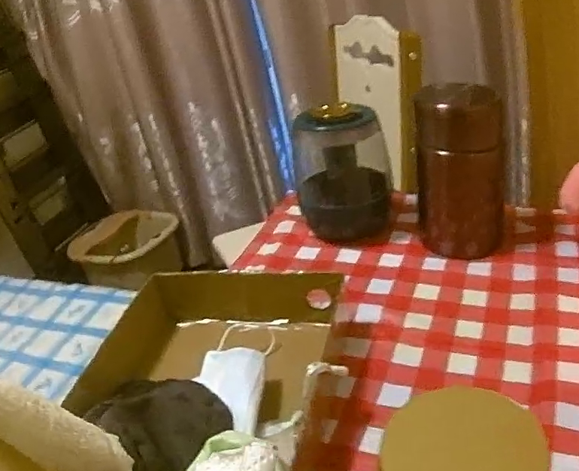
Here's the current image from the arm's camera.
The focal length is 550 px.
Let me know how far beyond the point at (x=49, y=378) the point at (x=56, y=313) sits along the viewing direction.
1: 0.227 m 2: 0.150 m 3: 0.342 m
1: 0.227 m
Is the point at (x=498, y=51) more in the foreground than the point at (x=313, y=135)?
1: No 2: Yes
1: No
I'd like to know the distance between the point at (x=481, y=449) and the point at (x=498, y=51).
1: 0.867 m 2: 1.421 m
2: 1.421 m
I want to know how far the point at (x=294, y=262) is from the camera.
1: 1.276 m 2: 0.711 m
2: 0.711 m
